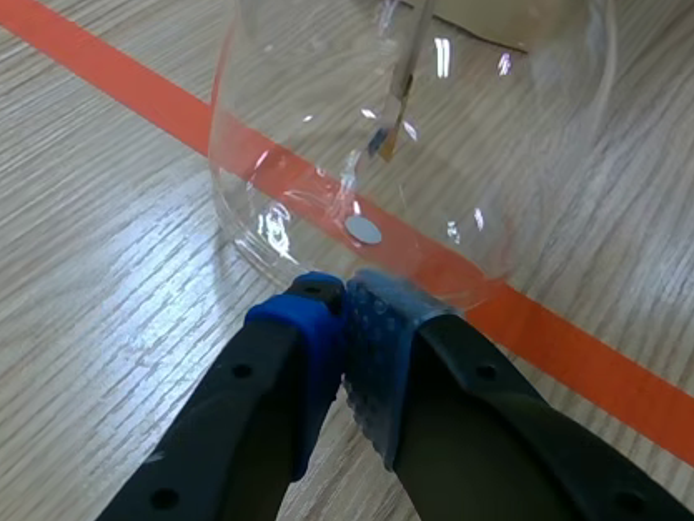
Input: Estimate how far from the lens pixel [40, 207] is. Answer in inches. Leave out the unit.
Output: 7.4
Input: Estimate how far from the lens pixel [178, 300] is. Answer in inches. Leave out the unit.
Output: 6.9
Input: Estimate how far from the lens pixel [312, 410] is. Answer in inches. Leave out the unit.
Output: 4.4
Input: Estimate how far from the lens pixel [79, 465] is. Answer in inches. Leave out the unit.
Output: 5.7
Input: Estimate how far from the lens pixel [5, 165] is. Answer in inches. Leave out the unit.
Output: 7.7
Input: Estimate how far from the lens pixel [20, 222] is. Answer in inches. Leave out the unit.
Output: 7.2
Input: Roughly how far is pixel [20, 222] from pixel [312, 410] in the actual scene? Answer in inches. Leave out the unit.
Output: 4.7
